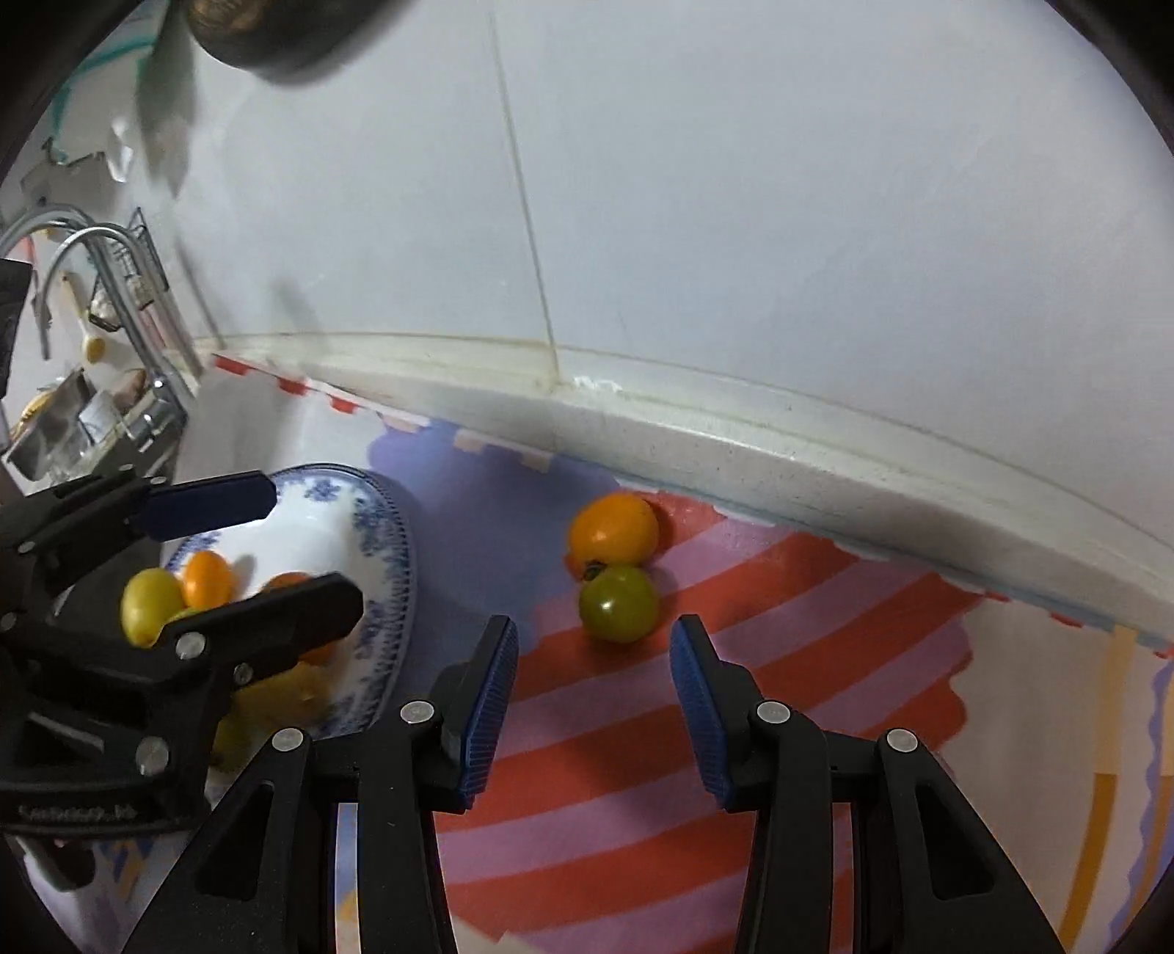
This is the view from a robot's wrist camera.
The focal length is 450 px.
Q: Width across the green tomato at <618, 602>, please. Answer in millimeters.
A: approximately 29 mm
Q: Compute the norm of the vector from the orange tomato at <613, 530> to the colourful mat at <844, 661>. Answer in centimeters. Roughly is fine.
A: approximately 10 cm
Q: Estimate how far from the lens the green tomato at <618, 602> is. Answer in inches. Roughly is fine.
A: approximately 6 in
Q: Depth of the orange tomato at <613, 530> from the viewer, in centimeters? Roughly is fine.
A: approximately 17 cm
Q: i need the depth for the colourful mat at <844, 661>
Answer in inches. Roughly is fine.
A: approximately 6 in
